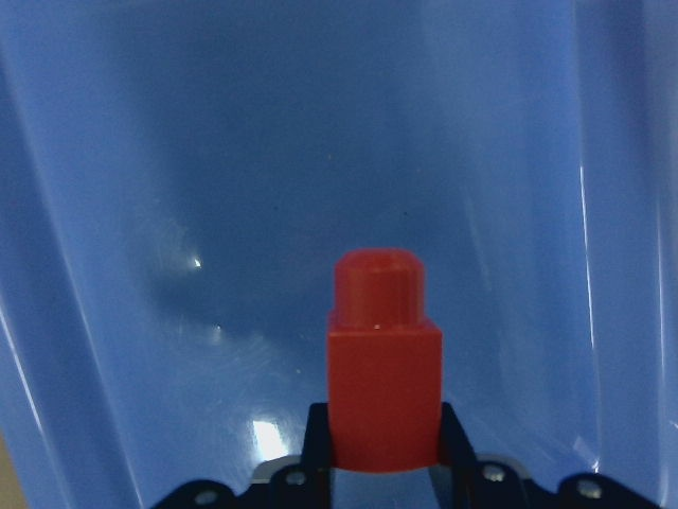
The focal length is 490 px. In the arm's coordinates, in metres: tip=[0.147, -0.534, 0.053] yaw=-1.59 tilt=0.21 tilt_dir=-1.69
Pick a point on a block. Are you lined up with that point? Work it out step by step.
Block: pixel (380, 361)
Going straight down, the gripper lands at: (379, 432)
Error right in the picture ≈ -0.004 m
Error up in the picture ≈ 0.030 m
Picture right, in the arm's axes = (cos(yaw), sin(yaw)) = (cos(-1.59), sin(-1.59)) = (-0.019, -1.000)
Picture up, in the arm's axes = (-sin(yaw), cos(yaw)) = (1.000, -0.019)
Move = error right · picture right + error up · picture up = -0.004 · (-0.019, -1.000) + 0.030 · (1.000, -0.019) = (0.030, 0.003) m
Goal = tip + move = (0.147, -0.534) + (0.030, 0.003) = (0.177, -0.531) m
Distance to move = √(0.030² + 0.003²) = 0.030 m
Lined up (within 0.02 m)? 0.030 ≥ 0.02, so no
